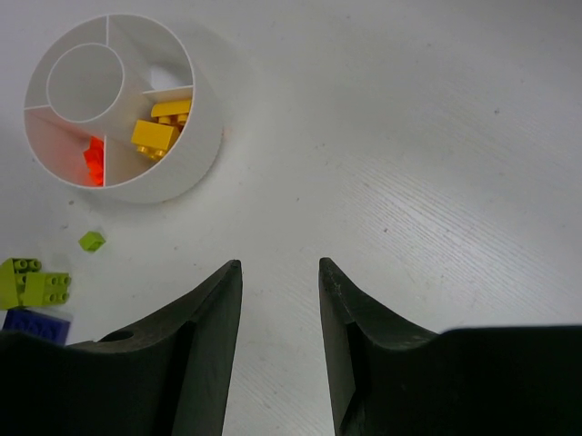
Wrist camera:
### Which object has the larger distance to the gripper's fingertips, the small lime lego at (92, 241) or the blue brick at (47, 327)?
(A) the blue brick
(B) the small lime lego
A

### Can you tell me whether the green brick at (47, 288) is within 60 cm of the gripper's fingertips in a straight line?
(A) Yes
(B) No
A

